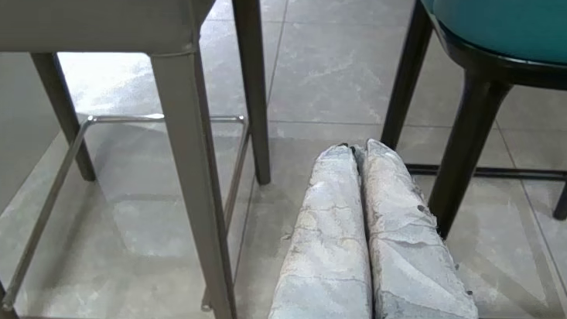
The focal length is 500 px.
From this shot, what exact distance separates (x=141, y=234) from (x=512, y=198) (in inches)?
30.51

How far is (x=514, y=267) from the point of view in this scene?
90.2cm

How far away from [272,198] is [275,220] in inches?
2.55

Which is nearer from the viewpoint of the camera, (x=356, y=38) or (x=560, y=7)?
(x=560, y=7)

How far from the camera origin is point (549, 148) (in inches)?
46.11

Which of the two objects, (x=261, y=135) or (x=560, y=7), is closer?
(x=560, y=7)

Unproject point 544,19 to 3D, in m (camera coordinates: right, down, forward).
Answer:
(0.206, -0.110, 0.386)

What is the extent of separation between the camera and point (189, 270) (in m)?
0.923

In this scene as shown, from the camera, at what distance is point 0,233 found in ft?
3.305

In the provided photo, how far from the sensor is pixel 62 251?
964 mm

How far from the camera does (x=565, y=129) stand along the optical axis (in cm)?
122.3

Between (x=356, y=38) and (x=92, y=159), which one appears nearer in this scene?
(x=92, y=159)

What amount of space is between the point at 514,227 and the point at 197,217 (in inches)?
27.16

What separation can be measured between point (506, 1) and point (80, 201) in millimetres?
930

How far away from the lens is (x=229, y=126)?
127.5cm

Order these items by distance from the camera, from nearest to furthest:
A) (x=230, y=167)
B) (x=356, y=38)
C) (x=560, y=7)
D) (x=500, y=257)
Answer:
1. (x=560, y=7)
2. (x=500, y=257)
3. (x=230, y=167)
4. (x=356, y=38)

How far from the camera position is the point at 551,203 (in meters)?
1.029

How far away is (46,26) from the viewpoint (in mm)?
445

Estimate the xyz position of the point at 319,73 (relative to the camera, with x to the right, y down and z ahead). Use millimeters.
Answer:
(108, -248, 1472)

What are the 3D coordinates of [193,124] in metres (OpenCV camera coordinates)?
(-0.088, -0.035, 0.509)

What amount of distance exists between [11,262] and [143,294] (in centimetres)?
27.7

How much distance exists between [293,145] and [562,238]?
617mm

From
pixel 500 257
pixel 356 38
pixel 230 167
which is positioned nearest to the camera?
pixel 500 257
